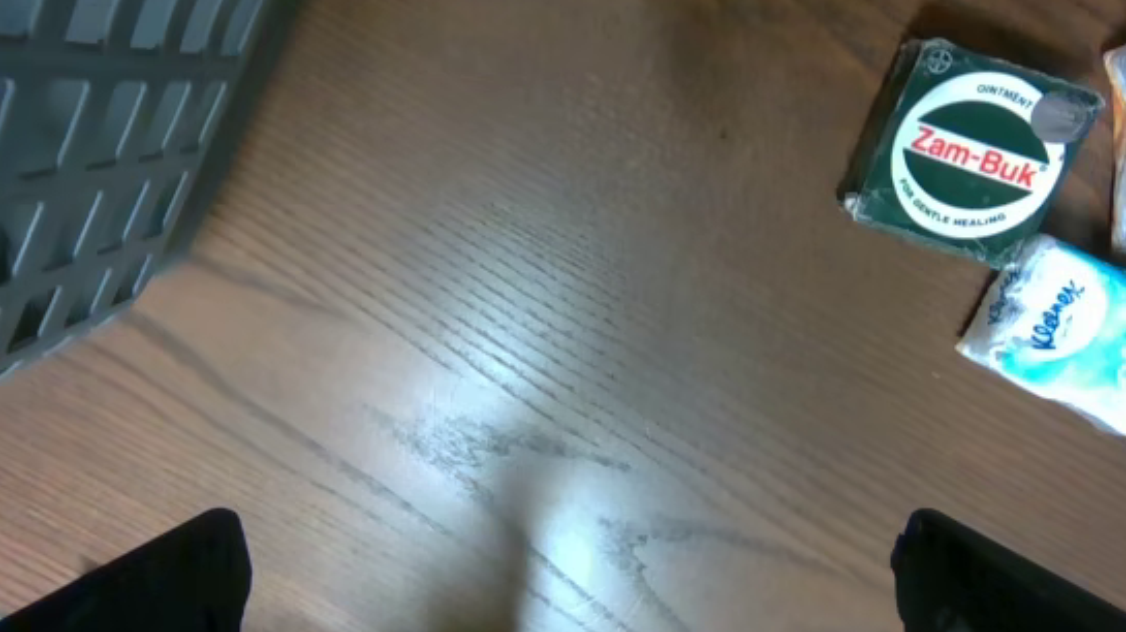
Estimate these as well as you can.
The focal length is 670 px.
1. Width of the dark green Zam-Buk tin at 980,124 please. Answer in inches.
It measures about 2.6 in.
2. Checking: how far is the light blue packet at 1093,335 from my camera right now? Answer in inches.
Somewhere near 9.2 in.
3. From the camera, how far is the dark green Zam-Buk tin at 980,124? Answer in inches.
8.9 in from the camera.
